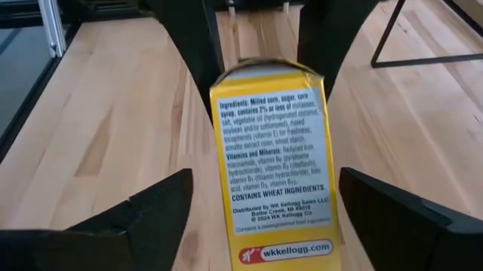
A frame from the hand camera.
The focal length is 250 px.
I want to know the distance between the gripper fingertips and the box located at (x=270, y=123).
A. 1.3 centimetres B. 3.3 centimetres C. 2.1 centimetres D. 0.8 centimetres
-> B
